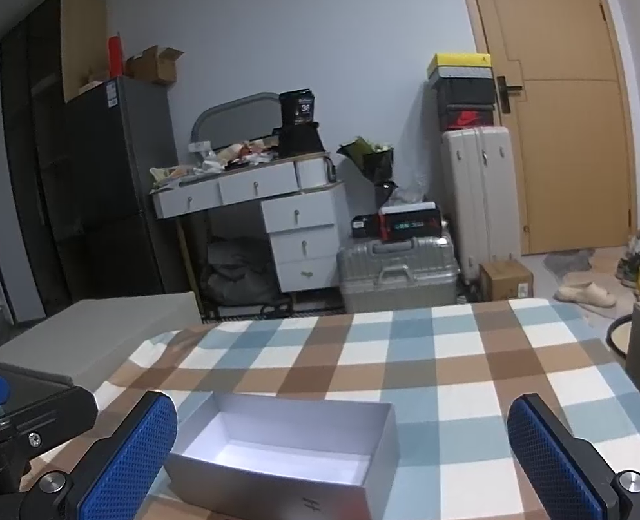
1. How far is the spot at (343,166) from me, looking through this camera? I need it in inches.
83.7
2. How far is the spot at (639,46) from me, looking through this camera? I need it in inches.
56.7
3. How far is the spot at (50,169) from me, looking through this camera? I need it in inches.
83.4
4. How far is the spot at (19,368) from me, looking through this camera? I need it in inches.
21.8
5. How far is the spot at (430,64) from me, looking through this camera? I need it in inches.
69.7
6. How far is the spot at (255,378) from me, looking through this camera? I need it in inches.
19.9
